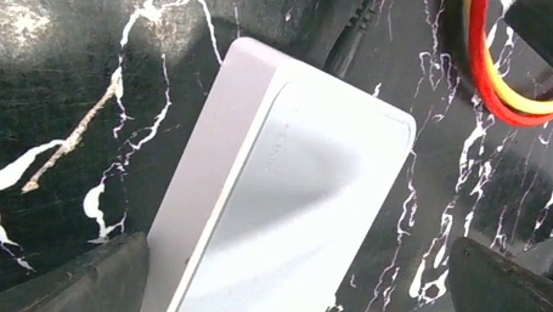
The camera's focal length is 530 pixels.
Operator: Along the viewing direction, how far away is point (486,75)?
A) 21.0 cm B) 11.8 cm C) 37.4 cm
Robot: A)
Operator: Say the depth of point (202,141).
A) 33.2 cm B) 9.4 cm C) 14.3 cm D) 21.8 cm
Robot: C)
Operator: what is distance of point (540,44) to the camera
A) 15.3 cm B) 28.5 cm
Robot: A)
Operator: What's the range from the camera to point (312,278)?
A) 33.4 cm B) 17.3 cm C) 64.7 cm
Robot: B)
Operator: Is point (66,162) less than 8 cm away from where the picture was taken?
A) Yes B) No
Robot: B)
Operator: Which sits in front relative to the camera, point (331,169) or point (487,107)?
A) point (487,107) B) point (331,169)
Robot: B)
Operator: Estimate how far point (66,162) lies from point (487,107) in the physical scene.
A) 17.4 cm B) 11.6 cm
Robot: A)
